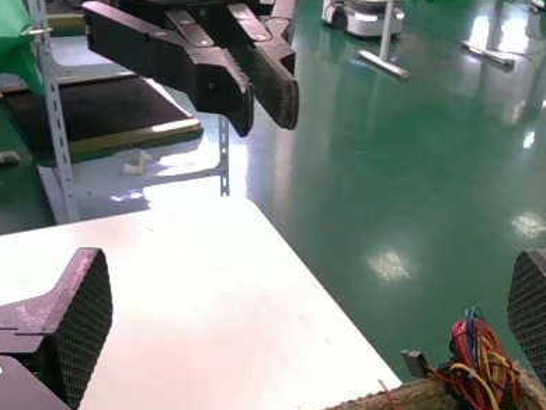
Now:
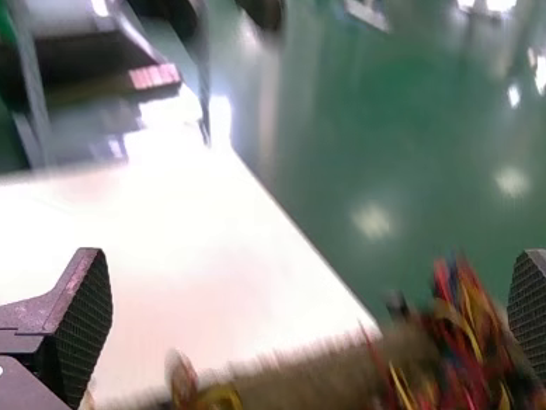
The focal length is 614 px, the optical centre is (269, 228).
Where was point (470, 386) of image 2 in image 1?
out of view
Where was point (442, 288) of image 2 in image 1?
[459, 341]
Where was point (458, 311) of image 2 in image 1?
[475, 363]
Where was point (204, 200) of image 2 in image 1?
[223, 246]
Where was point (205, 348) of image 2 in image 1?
[224, 396]
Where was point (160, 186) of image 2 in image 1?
[180, 233]
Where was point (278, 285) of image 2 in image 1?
[296, 332]
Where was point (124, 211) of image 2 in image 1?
[145, 258]
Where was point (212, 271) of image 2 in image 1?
[231, 318]
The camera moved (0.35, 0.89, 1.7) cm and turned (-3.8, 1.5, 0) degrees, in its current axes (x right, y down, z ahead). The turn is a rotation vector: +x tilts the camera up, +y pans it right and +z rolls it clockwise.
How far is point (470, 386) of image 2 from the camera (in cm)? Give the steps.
In image 1: out of view, so can't triangulate
Depth by eye ~ 38.2 cm
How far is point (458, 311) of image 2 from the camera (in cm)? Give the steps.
In image 1: (475, 363)
Lens distortion: small
Without the rotation = (475, 363) rotated by (3.8, -1.5, 0) degrees = (455, 320)
Disparity in y = 320 - 311 = 9 px, too small to triangulate
Depth by eye ~ 41.7 cm
